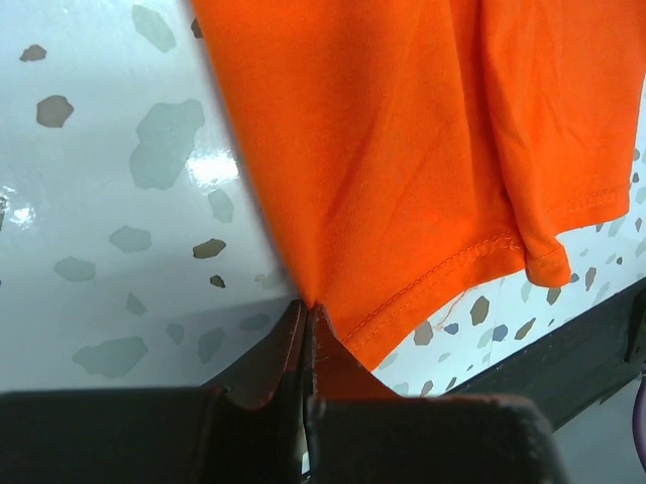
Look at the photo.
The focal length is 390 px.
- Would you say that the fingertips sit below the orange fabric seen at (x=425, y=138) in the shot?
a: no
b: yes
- b
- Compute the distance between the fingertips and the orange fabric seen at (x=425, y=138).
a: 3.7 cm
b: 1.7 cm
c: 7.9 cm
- c
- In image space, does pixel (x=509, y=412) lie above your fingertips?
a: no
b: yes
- a
